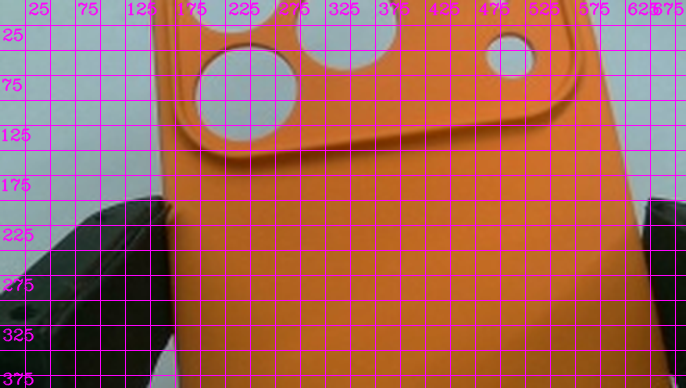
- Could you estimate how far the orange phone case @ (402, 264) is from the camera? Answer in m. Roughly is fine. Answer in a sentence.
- The depth at the orange phone case @ (402, 264) is 0.08 m.
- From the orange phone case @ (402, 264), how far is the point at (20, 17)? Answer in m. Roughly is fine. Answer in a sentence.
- Measured in 3D, the distance from the orange phone case @ (402, 264) to the point at (20, 17) is 0.26 m.
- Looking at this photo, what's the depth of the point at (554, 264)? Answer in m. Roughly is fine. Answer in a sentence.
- Along the camera's viewing axis, the point at (554, 264) is 0.08 m out.
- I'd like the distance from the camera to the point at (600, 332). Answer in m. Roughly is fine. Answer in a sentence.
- Looking through the camera, the point at (600, 332) is about 0.08 m away.
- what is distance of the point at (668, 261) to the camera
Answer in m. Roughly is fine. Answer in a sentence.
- Relative to the camera, the point at (668, 261) sits at a depth of 0.08 m.
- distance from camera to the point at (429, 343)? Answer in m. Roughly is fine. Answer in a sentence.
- In camera coordinates, the point at (429, 343) has a depth of 0.08 m.
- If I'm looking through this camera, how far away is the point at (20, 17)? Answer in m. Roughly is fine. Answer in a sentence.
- The distance between the lens and the point at (20, 17) is 0.27 m.
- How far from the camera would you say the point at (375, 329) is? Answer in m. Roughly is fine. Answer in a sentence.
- Relative to the camera, the point at (375, 329) sits at a depth of 0.08 m.
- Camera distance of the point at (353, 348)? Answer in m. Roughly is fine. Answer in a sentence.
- The range from the camera to the point at (353, 348) is 0.08 m.
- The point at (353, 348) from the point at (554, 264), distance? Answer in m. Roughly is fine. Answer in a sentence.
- Taking depth into account, the point at (353, 348) and the point at (554, 264) are 0.03 m apart.
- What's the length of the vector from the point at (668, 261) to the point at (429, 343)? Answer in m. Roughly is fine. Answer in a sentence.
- The point at (668, 261) and the point at (429, 343) sit about 0.03 m from each other.
